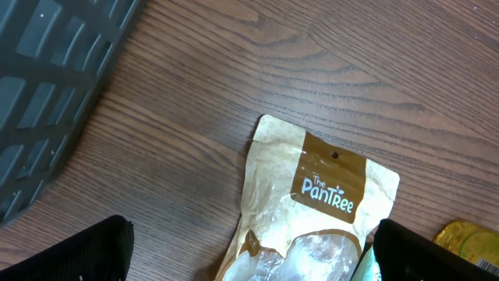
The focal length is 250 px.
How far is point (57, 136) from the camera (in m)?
0.19
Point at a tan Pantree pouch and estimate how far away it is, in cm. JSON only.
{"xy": [320, 191], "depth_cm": 21.4}
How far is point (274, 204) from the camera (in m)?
0.21
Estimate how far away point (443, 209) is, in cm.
26.3
